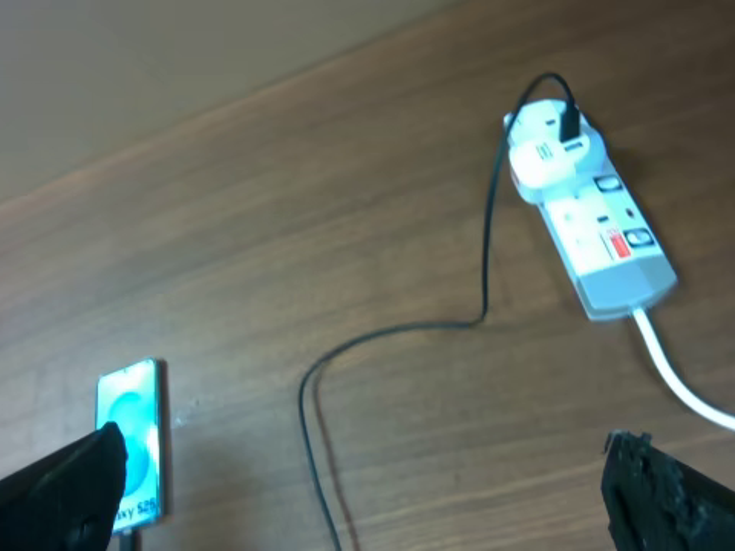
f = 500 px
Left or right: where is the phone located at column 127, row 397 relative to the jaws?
My answer: left.
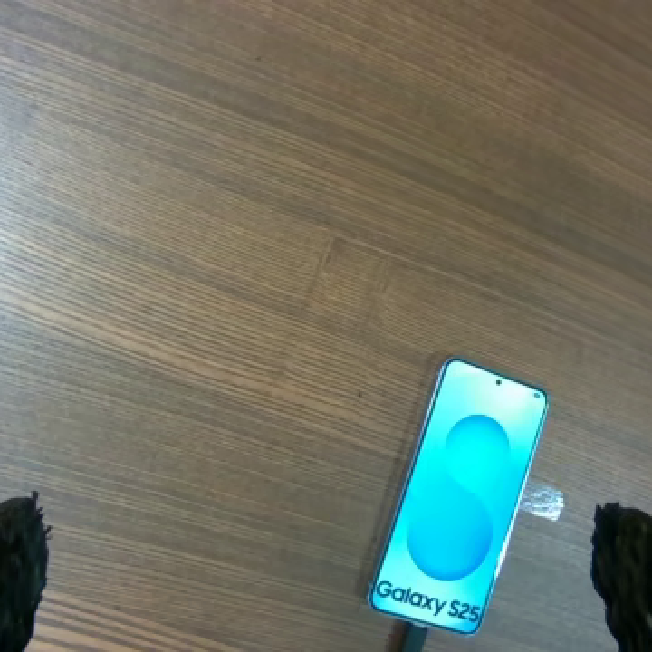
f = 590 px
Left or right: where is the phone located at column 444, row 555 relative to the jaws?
My answer: right.
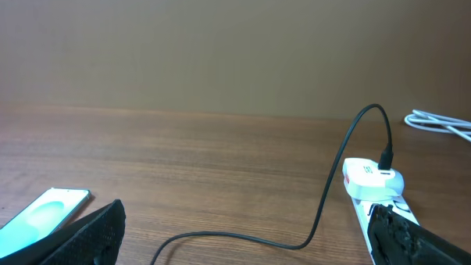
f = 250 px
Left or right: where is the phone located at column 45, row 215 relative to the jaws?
My answer: left.
